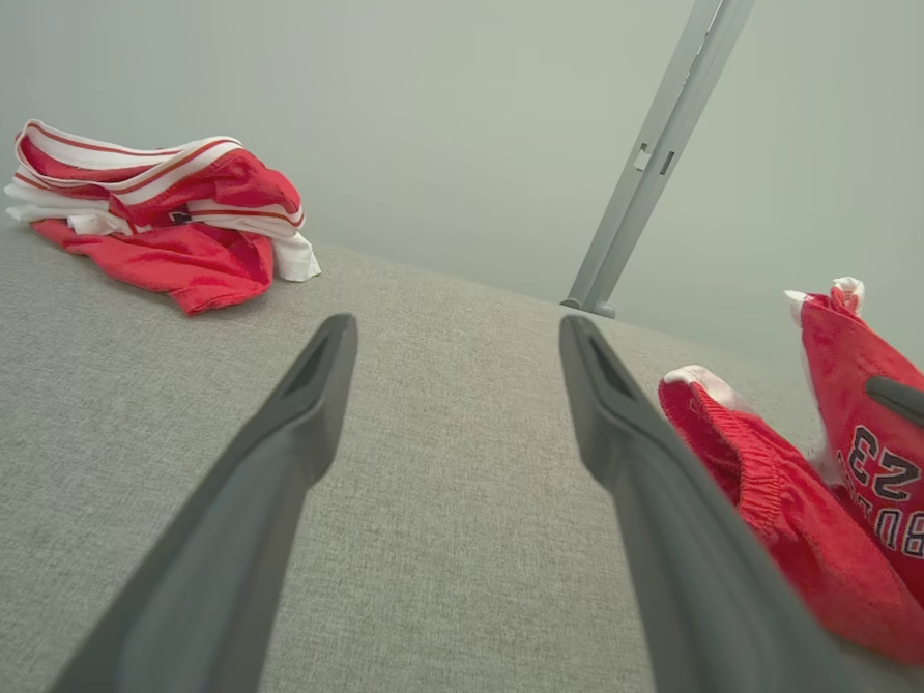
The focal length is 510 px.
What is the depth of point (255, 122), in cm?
65.4
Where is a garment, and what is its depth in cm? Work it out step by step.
Position in the image: (181, 214)
Endpoints: (11, 208), (299, 233)
Apparent span = √((299 - 11)² + (233 - 208)²) = 289 px
Physical span ≈ 21.7 cm
Distance = focal length × physical span / apparent span = 510 × 21.7 / 289 = 38.3 cm
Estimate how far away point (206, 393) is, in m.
0.27
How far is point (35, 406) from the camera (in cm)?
23.3
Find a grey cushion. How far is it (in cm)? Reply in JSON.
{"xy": [16, 406], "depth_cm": 23.0}
